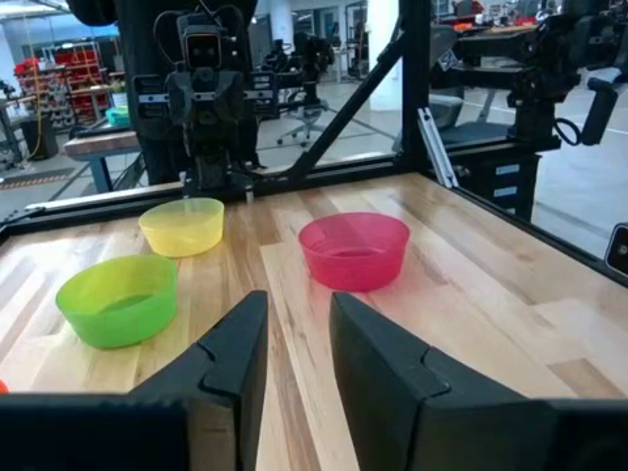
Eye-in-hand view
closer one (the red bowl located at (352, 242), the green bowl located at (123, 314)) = The green bowl.
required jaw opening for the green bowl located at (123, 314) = 0.10 metres.
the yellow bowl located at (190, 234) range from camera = 0.55 metres.
